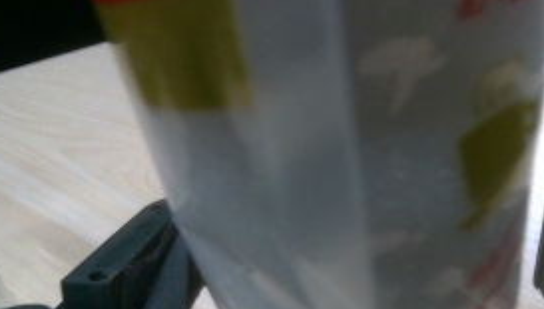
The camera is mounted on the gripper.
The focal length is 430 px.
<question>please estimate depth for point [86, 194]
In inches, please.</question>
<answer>11.3 inches</answer>
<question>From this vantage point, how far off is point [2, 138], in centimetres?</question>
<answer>39.1 centimetres</answer>
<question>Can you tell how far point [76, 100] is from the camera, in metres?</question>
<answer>0.446 metres</answer>
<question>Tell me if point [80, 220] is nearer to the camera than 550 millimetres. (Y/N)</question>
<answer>Y</answer>
